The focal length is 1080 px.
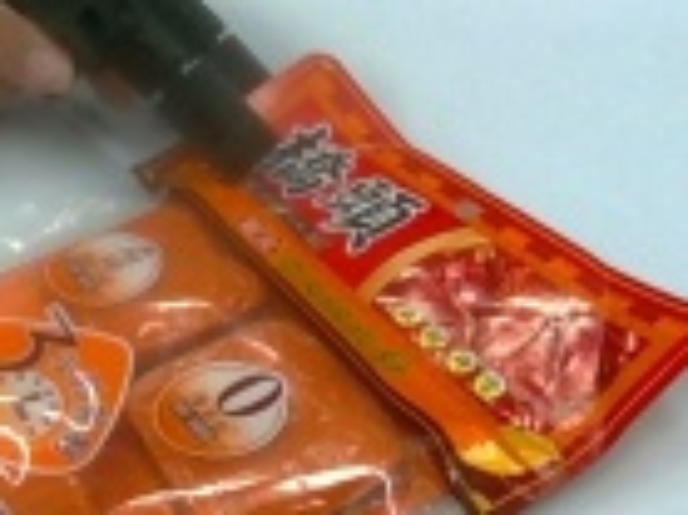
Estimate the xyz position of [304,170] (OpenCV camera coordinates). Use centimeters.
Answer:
(-1.5, -3.1, 37.9)

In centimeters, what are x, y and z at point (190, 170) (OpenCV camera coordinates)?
(-5.5, -3.1, 37.6)

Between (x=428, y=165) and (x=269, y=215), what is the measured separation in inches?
2.32

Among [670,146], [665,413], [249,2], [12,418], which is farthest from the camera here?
[249,2]

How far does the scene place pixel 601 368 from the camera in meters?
0.307

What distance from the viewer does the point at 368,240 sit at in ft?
1.157

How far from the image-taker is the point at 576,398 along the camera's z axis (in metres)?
0.301

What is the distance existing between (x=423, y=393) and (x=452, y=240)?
0.221ft

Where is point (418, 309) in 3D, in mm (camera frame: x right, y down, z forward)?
(21, 15, 329)

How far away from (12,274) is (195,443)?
0.088 m

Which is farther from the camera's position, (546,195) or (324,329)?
(546,195)

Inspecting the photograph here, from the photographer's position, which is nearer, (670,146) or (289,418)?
(289,418)

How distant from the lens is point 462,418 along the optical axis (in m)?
0.294

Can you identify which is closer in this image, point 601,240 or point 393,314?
point 393,314

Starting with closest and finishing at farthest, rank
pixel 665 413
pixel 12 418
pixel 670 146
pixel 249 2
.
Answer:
pixel 12 418
pixel 665 413
pixel 670 146
pixel 249 2

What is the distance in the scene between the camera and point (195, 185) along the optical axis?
1.212ft

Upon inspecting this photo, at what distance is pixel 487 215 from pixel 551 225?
0.105 ft

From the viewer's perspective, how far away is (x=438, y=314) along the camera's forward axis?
328mm

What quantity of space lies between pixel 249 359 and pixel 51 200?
0.121m

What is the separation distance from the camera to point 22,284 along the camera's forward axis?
32.5cm

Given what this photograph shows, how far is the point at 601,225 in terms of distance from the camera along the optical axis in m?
0.379

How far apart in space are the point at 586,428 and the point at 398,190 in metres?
0.109

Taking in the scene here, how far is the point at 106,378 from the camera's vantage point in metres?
0.303
